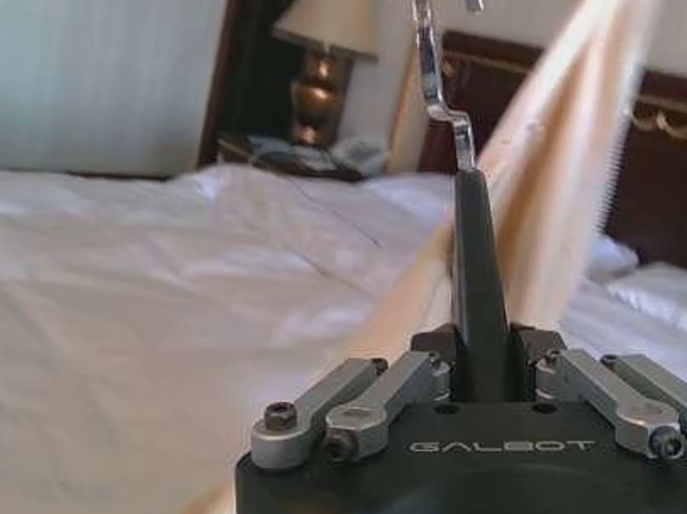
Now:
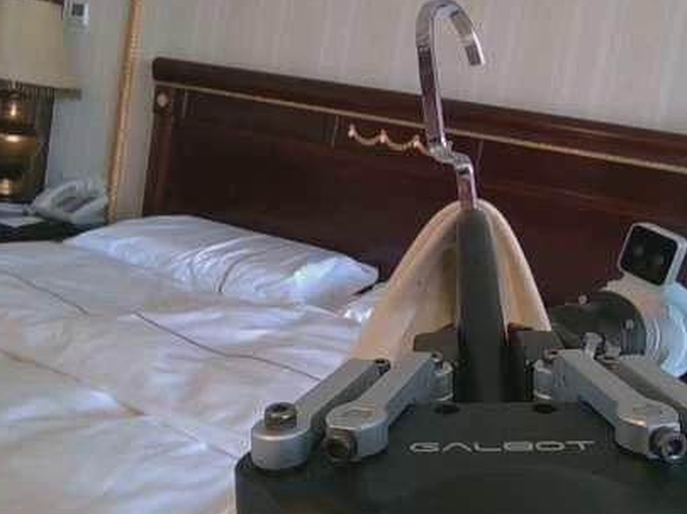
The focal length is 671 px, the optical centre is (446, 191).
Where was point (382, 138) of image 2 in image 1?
[660, 122]
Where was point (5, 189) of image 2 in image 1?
[309, 136]
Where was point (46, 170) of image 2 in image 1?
[340, 124]
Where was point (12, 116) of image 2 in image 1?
[323, 74]
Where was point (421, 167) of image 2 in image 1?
out of view
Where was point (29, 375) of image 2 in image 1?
[339, 288]
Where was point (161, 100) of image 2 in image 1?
[447, 69]
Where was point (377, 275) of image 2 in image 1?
[636, 260]
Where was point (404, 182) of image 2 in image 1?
[678, 169]
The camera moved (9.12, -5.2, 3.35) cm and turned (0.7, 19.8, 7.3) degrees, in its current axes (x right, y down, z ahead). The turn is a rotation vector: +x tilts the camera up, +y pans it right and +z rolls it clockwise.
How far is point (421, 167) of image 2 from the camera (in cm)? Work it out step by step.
In image 1: out of view, so can't triangulate
Estimated depth ≈ 197.6 cm
